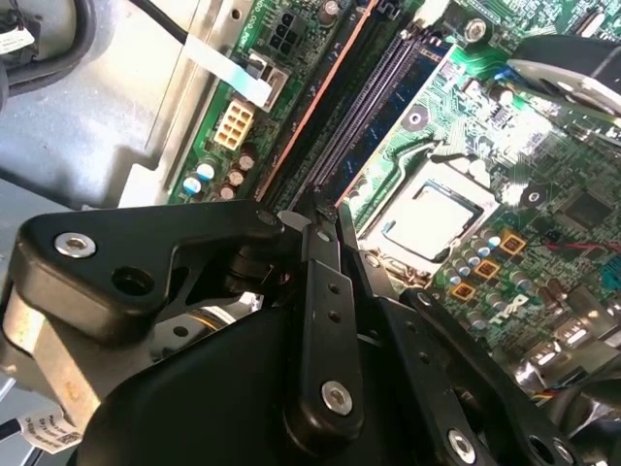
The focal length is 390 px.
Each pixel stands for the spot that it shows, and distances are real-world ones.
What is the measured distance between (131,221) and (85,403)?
0.124ft

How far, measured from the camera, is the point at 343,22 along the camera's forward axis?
0.464ft

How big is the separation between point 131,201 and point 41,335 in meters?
0.138

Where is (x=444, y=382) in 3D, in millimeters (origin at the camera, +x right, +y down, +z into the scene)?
(28, 31, 79)

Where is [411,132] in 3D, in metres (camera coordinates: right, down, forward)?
(0.046, -0.045, 0.172)

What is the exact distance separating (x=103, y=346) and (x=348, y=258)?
8.0cm

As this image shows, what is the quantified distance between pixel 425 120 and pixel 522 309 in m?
0.136

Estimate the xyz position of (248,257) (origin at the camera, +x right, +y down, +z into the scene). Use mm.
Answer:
(-17, 7, 106)

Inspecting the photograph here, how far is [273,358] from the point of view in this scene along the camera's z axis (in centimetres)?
7.3

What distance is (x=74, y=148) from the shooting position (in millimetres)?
192

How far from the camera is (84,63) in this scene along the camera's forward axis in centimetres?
17.1

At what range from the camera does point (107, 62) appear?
0.171 meters

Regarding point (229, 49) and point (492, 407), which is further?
point (229, 49)

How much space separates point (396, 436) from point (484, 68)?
14.9cm

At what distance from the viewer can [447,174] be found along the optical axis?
0.179m

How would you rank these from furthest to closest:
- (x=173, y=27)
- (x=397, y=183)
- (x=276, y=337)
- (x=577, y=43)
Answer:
1. (x=397, y=183)
2. (x=173, y=27)
3. (x=577, y=43)
4. (x=276, y=337)

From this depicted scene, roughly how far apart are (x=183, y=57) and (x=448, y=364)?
161mm

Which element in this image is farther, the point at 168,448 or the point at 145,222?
the point at 145,222

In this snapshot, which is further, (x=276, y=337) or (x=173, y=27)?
(x=173, y=27)

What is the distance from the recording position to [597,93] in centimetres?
10.0

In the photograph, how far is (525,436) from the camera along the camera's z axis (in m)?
0.075

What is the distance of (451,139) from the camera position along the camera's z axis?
0.173 m

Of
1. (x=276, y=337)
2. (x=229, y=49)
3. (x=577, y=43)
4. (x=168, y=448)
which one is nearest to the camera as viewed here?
(x=168, y=448)
